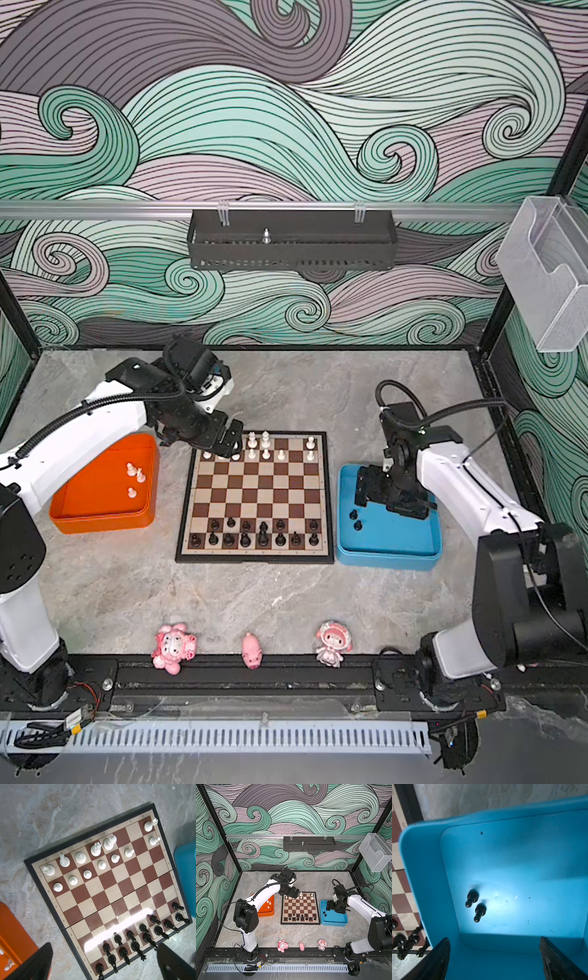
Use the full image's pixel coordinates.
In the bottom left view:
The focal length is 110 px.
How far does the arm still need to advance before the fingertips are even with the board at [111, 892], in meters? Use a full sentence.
For the fingertips to be even with the board at [111, 892], the arm must advance 0.143 meters.
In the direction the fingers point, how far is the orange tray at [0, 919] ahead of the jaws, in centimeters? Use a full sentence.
The axial distance from the jaws to the orange tray at [0, 919] is 8.4 centimeters.
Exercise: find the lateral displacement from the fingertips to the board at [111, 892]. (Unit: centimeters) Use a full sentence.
The off-center distance of the board at [111, 892] from the gripper centerline is 1.7 centimeters to the right.
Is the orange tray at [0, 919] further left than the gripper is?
yes
